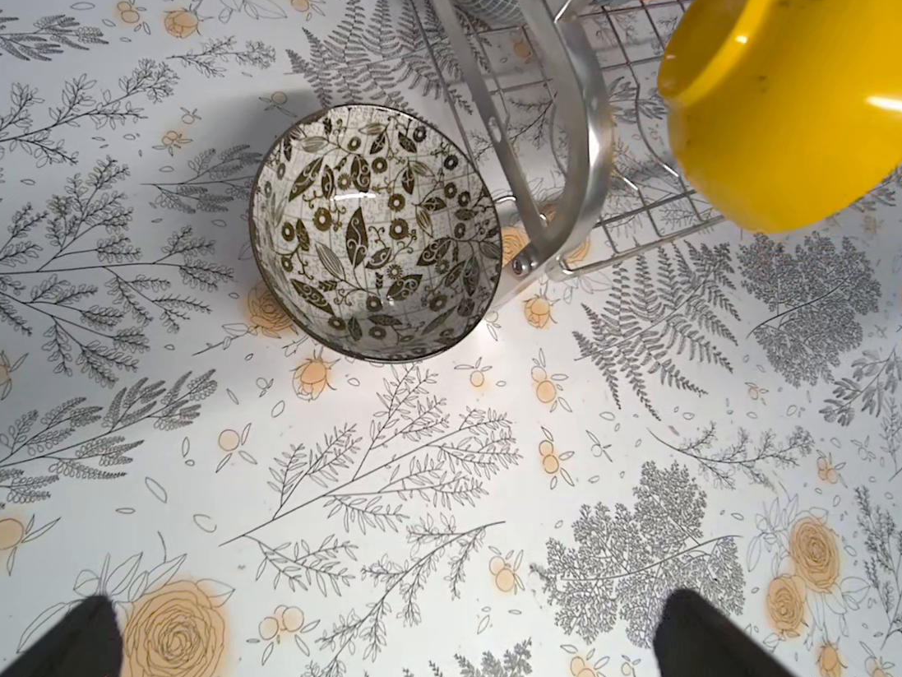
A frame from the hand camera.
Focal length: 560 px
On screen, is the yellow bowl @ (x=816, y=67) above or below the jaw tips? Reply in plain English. The yellow bowl @ (x=816, y=67) appears above the jaw tips in the photo.
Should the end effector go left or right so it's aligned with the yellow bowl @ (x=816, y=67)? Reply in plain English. Relative to the gripper, the yellow bowl @ (x=816, y=67) is on the right.
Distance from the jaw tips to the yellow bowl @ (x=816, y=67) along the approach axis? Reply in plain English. The forward offset of the yellow bowl @ (x=816, y=67) from the gripper's fingertips along the gripper's pointing direction is 12.9cm.
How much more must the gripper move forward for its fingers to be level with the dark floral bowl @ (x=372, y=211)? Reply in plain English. Along the gripper's pointing direction, the dark floral bowl @ (x=372, y=211) lies ahead of the fingertips by 22.6cm.
